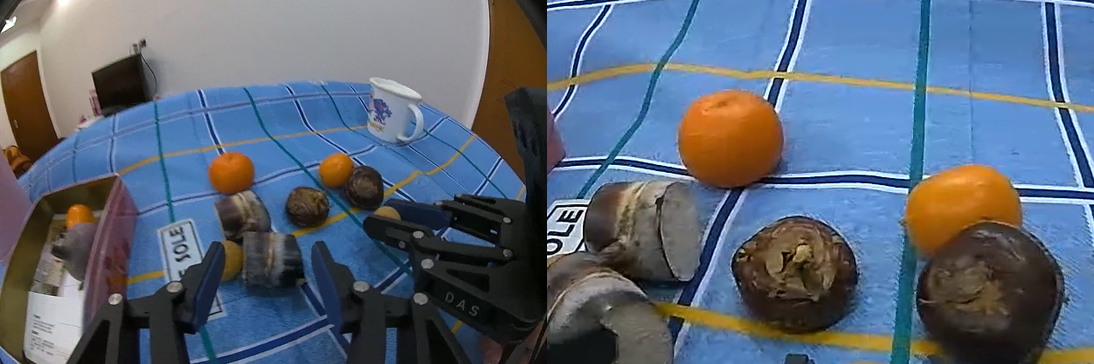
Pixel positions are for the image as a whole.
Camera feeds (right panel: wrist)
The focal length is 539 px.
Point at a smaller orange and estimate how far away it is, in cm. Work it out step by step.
Location: (963, 204)
Edge pixels: (903, 223), (1013, 187)
Size in the image = √((1013 − 903)² + (223 − 187)²) = 116 px
Physical size ≈ 4.0 cm
Depth = focal length × physical size ÷ size in the image = 539 × 4.0 ÷ 116 = 18.6 cm
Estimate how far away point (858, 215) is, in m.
0.211
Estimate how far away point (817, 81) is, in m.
0.281
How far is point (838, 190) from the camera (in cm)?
22.3
